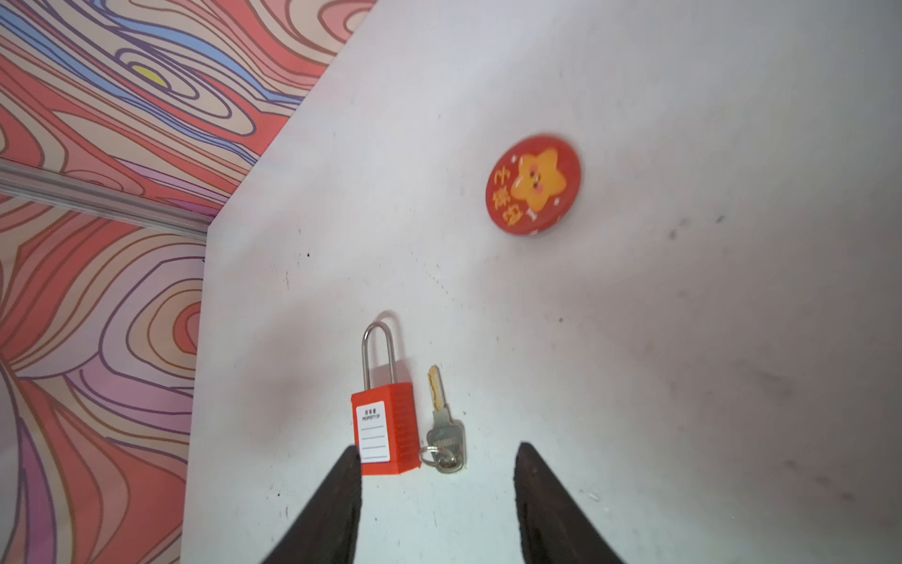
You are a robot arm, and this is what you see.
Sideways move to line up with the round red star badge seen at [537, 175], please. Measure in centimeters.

Roughly 5.5 cm right for the round red star badge seen at [537, 175].

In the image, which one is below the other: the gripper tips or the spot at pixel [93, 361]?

In the image, the gripper tips are below the spot at pixel [93, 361].

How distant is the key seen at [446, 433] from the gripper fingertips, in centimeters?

The key seen at [446, 433] is 8.7 cm away.

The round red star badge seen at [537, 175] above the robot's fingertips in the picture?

Yes.

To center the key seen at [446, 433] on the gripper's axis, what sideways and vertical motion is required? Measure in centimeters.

The sideways and vertical offset from the gripper's axis to the key seen at [446, 433] is 0.9 cm right and 6.3 cm down.

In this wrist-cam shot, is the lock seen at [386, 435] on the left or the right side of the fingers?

The lock seen at [386, 435]? left.

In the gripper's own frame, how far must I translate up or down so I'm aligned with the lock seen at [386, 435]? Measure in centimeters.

The TCP, moving up or down in the gripper's frame to center on the lock seen at [386, 435], needs to go 6.9 cm down.

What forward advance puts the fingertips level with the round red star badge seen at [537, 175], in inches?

4.0 in more.

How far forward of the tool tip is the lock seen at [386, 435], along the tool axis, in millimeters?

About 63 mm along the axis.

